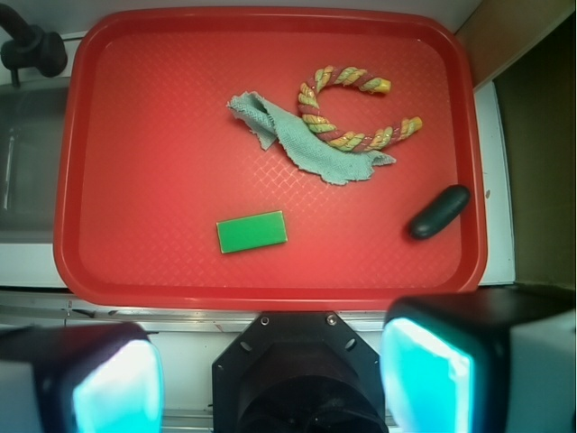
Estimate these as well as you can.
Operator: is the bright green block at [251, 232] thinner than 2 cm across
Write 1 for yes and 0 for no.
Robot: 0
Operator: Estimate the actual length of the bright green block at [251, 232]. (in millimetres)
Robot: Estimated 63 mm.
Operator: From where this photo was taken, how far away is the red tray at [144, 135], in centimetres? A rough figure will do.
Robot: It's roughly 30 cm from the lens.
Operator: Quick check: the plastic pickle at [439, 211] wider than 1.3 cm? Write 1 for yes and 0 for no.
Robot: 1
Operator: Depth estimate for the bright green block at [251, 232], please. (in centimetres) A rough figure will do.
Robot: About 28 cm.
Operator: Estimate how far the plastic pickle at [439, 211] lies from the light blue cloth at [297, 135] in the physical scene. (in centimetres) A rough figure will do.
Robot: approx 15 cm
